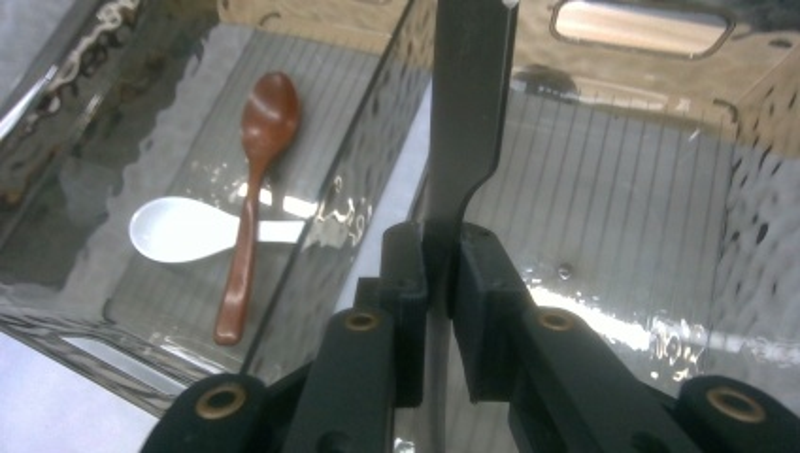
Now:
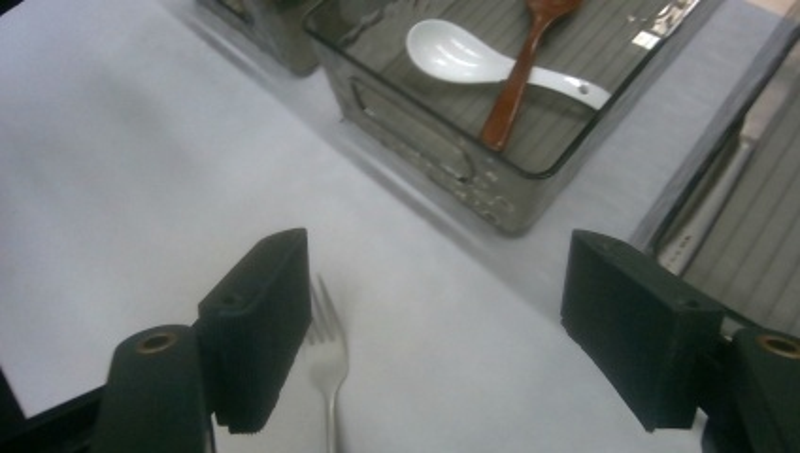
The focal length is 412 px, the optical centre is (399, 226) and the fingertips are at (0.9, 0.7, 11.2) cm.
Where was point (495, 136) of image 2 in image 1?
[229, 324]
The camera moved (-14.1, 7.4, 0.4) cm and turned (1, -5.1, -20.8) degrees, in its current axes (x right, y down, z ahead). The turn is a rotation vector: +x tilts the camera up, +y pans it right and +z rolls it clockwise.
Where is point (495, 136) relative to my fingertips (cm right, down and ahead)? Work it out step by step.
In image 1: (229, 324)
Lens distortion: small
With the camera's turn undone = (229, 324) rotated by (-1, 5.1, 20.8) degrees = (245, 270)
Shift in x = 245 - 495 = -250 px
Pixels from centre = 245 - 399 = -154 px
Depth = (focal length · move right - pixels from centre · move ahead) / shift = (412 · (-14.1) - (-154) · 0.4) / (-250) = (-5809.2 - (-61.6)) / (-250) = -5747.6 / (-250) = 23.0 cm
Right of the camera = (x - centre x) · depth / focal length = (495 - 399) · 23.0 / 412 = 5.4 cm
Down from the camera = (y - centre y) · depth / focal length = (136 - 226) · 23.0 / 412 = -5.0 cm
Offset = (right, down, depth) - fingertips = (5.4, -5.0, 23.0) - (0.9, 0.7, 11.2) = (4.5, -5.7, 11.8) cm
Between the fingers? no
